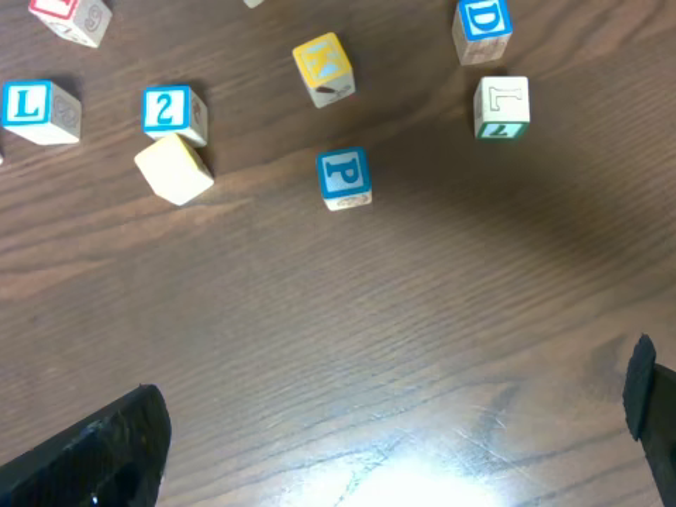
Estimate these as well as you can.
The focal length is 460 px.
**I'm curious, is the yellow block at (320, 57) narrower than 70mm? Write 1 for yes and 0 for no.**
1

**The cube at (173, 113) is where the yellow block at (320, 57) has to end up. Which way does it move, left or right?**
left

